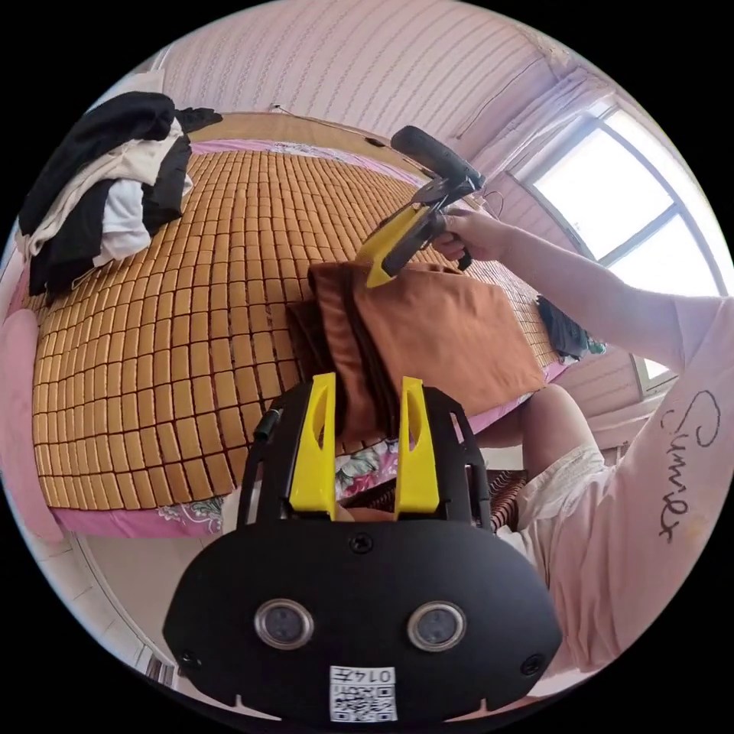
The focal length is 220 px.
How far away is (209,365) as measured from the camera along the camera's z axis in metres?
0.208

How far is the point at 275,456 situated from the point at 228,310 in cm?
25.0

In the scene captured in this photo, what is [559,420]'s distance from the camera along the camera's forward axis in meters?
0.425

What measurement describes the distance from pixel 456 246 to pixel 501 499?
19.49 inches

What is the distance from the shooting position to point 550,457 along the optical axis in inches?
14.87

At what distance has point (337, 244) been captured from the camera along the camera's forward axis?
14.37 inches

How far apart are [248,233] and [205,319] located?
18.6 centimetres

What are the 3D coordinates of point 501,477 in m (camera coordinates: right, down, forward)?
(0.338, 0.262, 0.456)

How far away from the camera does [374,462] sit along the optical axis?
0.879 ft

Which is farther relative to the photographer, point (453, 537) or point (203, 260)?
point (203, 260)

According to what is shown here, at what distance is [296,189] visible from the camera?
1.241 ft

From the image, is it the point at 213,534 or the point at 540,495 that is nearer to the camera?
the point at 213,534

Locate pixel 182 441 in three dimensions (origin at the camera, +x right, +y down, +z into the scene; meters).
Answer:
(-0.197, 0.070, 0.170)

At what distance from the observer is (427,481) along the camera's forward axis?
0.067 meters

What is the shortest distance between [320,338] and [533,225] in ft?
7.018

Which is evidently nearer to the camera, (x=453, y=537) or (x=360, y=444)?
(x=453, y=537)

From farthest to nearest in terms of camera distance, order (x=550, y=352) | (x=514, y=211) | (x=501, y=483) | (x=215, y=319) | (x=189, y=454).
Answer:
(x=514, y=211) > (x=550, y=352) > (x=501, y=483) > (x=215, y=319) > (x=189, y=454)

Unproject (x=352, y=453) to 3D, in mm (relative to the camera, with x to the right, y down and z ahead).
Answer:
(-20, 95, 251)

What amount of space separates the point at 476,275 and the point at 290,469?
2.288 ft

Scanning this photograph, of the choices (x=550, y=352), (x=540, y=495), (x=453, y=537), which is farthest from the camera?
(x=550, y=352)

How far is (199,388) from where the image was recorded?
7.72 inches

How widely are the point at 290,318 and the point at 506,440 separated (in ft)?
2.472

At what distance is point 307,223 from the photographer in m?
0.353
